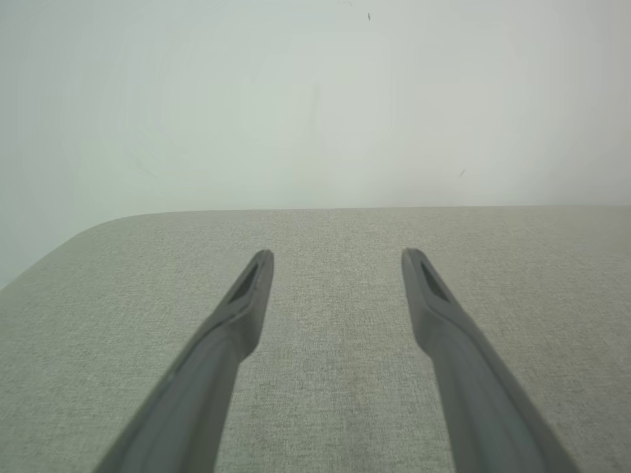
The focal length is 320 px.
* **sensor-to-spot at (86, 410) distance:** 20 centimeters.
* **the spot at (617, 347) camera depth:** 21 centimeters.
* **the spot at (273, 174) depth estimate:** 61 centimeters.
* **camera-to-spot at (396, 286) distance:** 28 centimeters.
